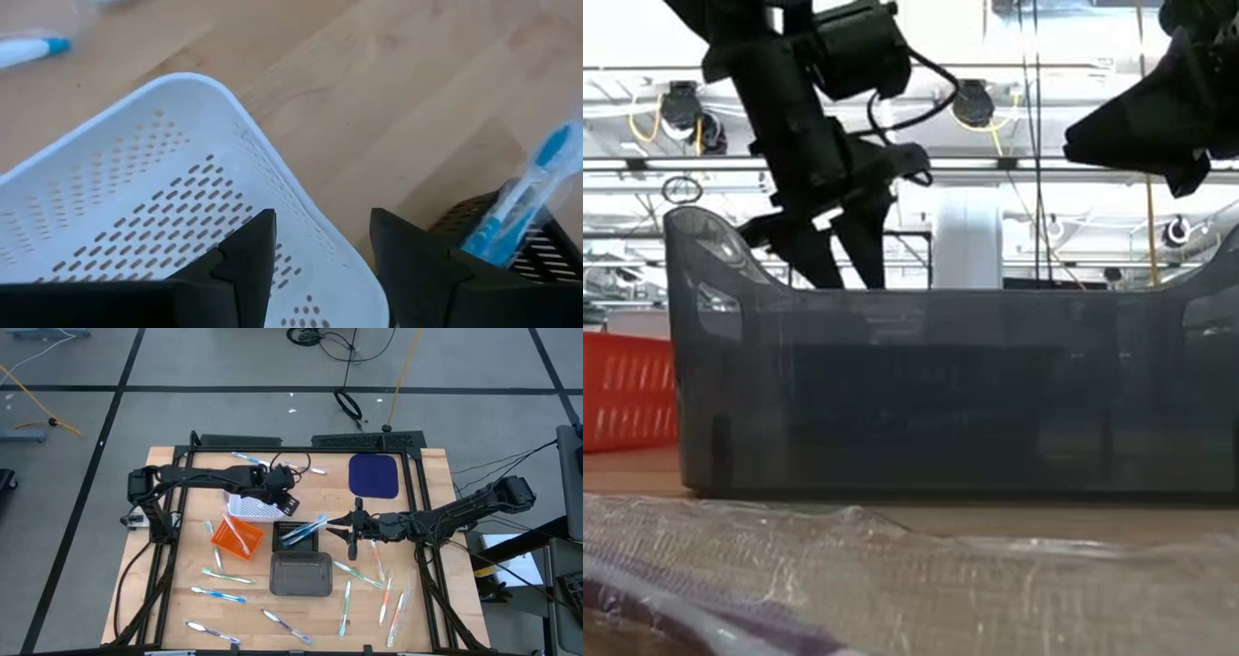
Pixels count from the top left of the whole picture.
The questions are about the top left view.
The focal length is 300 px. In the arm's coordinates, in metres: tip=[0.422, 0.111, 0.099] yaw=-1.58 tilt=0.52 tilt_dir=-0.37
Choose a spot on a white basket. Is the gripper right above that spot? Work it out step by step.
White basket: at (164, 211)
Where the gripper would land: (282, 213)
Gap right in the image ≈ -0.076 m
Gap up in the image ≈ 0.001 m
Image right, in the arm's axes = (cos(yaw), sin(yaw)) = (cos(-1.58), sin(-1.58)) = (-0.009, -1.000)
Image up, in the arm's axes = (-sin(yaw), cos(yaw)) = (1.000, -0.009)
Move = gap right * image right + gap up * image up = -0.076 * (-0.009, -1.000) + 0.001 * (1.000, -0.009) = (0.002, 0.076) m
Goal = tip + move = (0.422, 0.111) + (0.002, 0.076) = (0.424, 0.187) m
Length of the move = sqrt(0.002^2 + 0.076^2) = 0.076 m
Lined up (within 0.02 m)? 0.076 >= 0.02, so no
